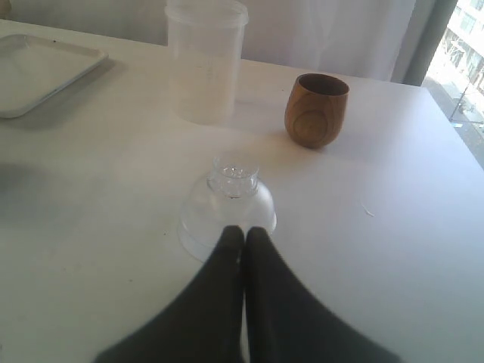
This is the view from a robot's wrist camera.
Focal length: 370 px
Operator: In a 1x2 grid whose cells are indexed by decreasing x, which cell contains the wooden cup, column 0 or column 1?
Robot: column 0
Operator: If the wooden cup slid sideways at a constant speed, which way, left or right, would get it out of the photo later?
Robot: left
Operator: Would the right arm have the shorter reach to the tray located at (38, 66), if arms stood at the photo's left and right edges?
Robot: no
